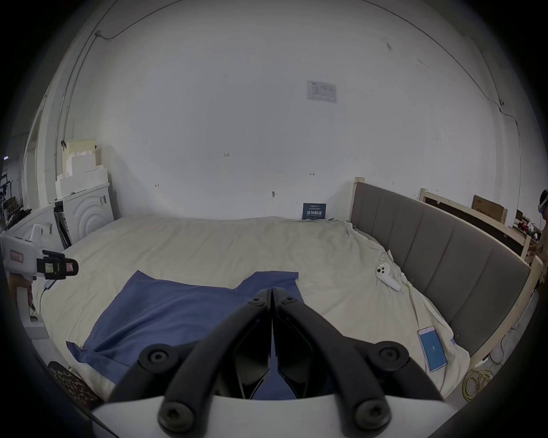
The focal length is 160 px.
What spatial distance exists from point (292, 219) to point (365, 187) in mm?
557

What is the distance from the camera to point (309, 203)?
1.192m

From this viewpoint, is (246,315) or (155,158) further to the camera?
(155,158)

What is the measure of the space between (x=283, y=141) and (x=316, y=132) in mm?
247

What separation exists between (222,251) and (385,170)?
4.384ft

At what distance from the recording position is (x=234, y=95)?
911 millimetres

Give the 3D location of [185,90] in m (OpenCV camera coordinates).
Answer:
(-0.685, -0.997, 0.861)

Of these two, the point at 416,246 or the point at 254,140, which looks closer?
the point at 416,246

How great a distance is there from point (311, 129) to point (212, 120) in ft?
2.333

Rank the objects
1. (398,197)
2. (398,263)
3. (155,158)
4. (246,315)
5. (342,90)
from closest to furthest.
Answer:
(246,315), (398,263), (398,197), (342,90), (155,158)

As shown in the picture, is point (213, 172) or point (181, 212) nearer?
point (213, 172)

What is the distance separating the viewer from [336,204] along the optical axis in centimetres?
119.8

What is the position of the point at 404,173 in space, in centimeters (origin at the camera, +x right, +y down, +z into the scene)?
(114.2, -40.6, 109.7)

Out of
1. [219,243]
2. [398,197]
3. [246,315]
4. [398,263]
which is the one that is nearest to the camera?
[246,315]

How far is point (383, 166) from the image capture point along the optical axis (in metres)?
1.087

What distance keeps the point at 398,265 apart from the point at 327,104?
1.117 m

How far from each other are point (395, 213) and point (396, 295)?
377 mm

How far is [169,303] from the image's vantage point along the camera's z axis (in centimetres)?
39.6

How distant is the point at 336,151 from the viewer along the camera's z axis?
1065 millimetres

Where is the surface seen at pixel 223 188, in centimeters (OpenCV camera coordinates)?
(-37.5, -23.0, 114.4)

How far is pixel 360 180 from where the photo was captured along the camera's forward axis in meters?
1.043

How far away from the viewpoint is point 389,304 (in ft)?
1.299

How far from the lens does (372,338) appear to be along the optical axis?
30.3 cm
